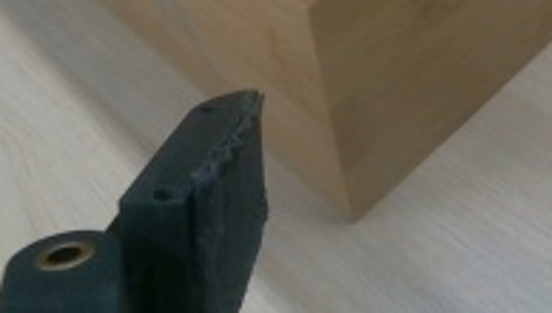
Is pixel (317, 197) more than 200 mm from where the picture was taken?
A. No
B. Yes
A. No
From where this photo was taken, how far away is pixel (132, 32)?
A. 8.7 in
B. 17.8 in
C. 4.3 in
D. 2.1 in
A. 8.7 in
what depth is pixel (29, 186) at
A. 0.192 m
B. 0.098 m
A. 0.192 m
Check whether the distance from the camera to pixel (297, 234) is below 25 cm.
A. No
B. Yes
B. Yes
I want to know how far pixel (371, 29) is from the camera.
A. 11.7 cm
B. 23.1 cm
A. 11.7 cm
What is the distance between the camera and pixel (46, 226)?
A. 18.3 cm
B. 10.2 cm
A. 18.3 cm
